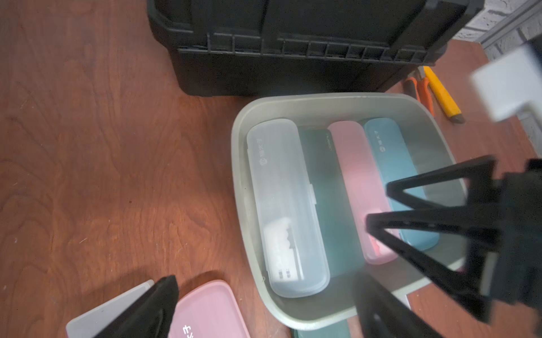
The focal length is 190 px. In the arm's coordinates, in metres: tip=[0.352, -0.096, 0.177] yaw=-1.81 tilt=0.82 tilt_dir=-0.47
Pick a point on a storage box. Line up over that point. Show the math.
Storage box: at (311, 312)
Going straight down, the gripper lands at: (237, 256)
Gap right in the picture ≈ 0.076 m
Gap up in the picture ≈ -0.050 m
Picture right, in the arm's axes = (cos(yaw), sin(yaw)) = (cos(-1.81), sin(-1.81)) = (-0.237, -0.972)
Picture up, in the arm's axes = (-sin(yaw), cos(yaw)) = (0.972, -0.237)
Move = gap right × picture right + gap up × picture up = 0.076 × (-0.237, -0.972) + (-0.050) × (0.972, -0.237) = (-0.067, -0.062) m
New position = tip + move = (0.352, -0.096) + (-0.067, -0.062) = (0.285, -0.158) m
Length of the move = √((-0.067)² + (-0.062)²) = 0.091 m
Already lined up (within 0.02 m)? 0.091 ≥ 0.02, so no
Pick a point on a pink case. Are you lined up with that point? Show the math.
Pink case: at (365, 191)
Going straight down, the gripper lands at: (237, 256)
Gap right in the picture ≈ 0.200 m
Gap up in the picture ≈ 0.087 m
Picture right, in the arm's axes = (cos(yaw), sin(yaw)) = (cos(-1.81), sin(-1.81)) = (-0.237, -0.972)
Picture up, in the arm's axes = (-sin(yaw), cos(yaw)) = (0.972, -0.237)
Move = gap right × picture right + gap up × picture up = 0.200 × (-0.237, -0.972) + 0.087 × (0.972, -0.237) = (0.037, -0.215) m
New position = tip + move = (0.352, -0.096) + (0.037, -0.215) = (0.389, -0.311) m
Length of the move = √(0.037² + (-0.215)²) = 0.218 m
Lined up (within 0.02 m)? 0.218 ≥ 0.02, so no
